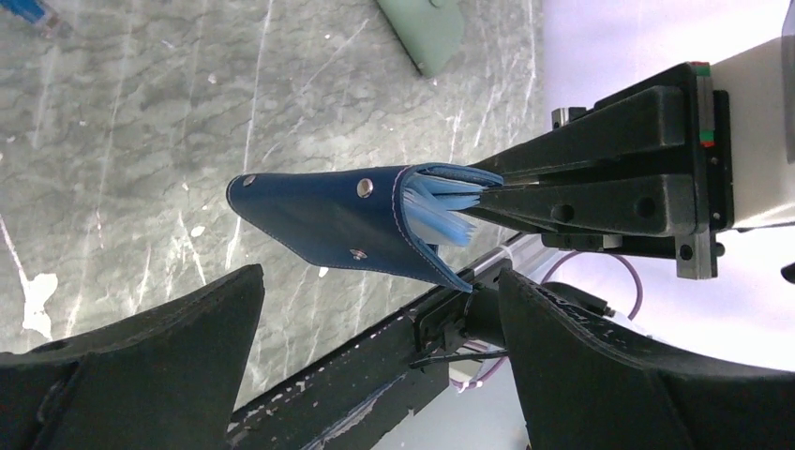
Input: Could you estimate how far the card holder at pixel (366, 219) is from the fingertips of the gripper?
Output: 2.1 cm.
